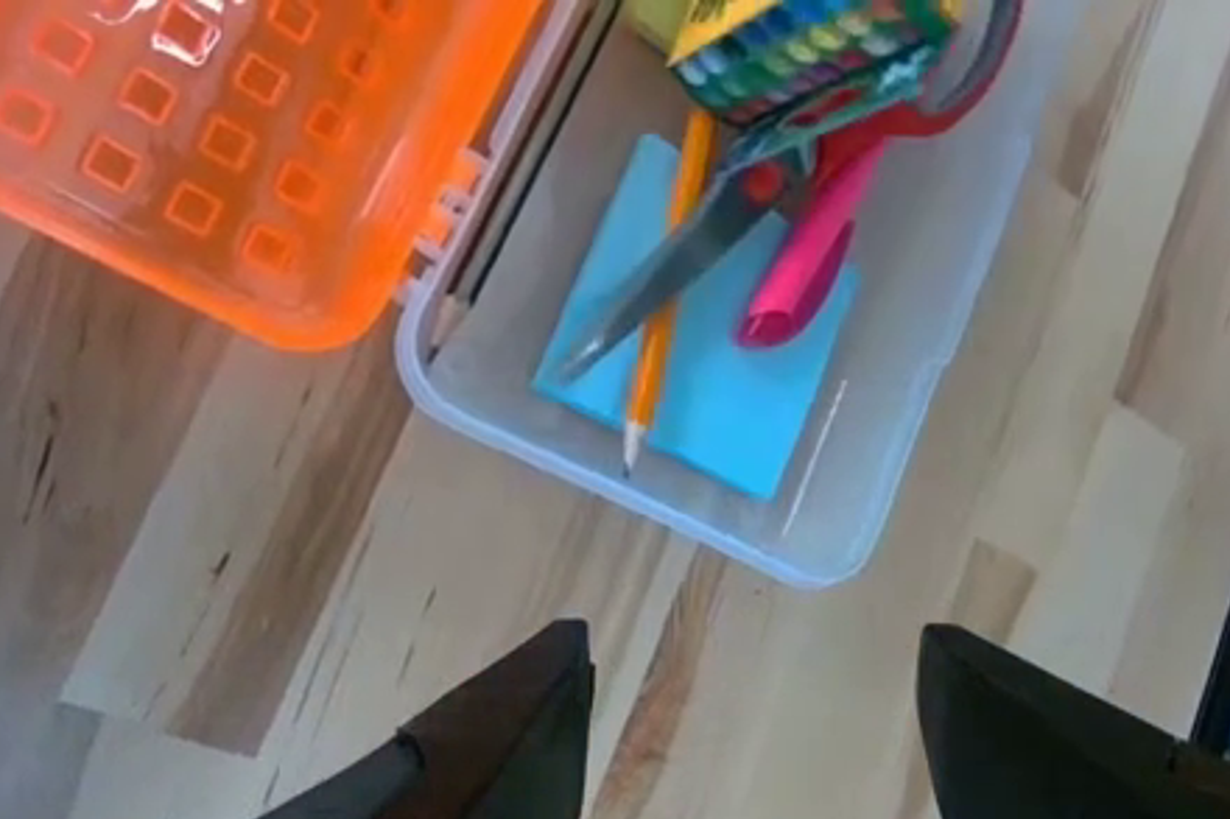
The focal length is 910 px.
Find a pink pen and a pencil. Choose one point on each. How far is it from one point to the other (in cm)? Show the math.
Pink pen: pixel (803, 275), depth ≈ 25.1 cm
Pencil: pixel (697, 143), depth ≈ 24.2 cm
Offset in the image plane ≈ 4.4 cm
Depth offset = 25.1 − 24.2 = 0.9 cm
Distance = √(offset in the image plane² + depth offset²) = √(4.4² + 0.9²) = 4.5 cm
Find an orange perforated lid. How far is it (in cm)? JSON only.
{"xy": [219, 138], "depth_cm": 20.8}
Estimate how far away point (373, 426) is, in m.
0.23
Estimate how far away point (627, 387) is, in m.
0.24
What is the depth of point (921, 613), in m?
0.30
